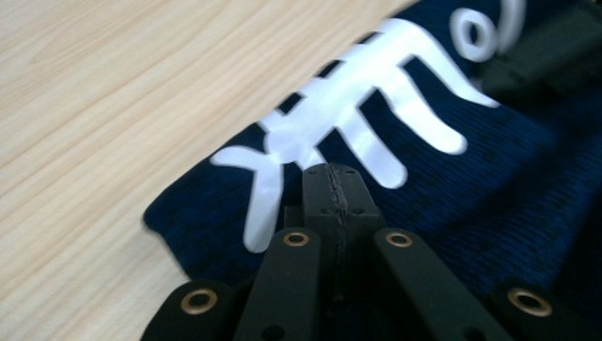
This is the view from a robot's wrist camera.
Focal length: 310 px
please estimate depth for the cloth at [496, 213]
9.0 centimetres.
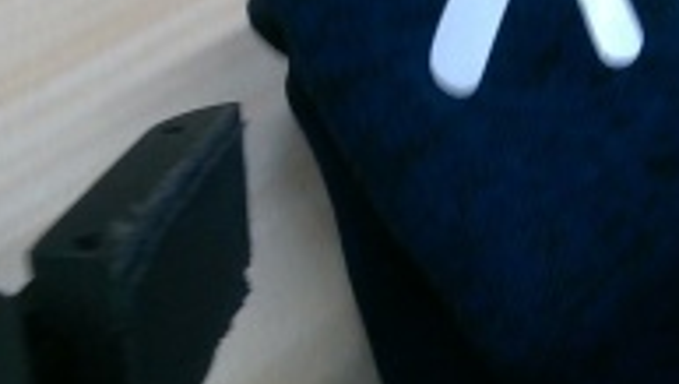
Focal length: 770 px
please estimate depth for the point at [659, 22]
15.4 centimetres.
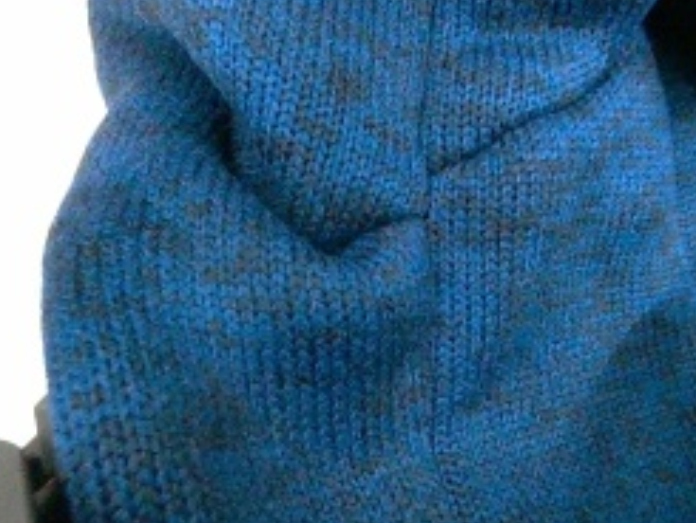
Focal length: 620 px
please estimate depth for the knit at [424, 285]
8.8 centimetres.
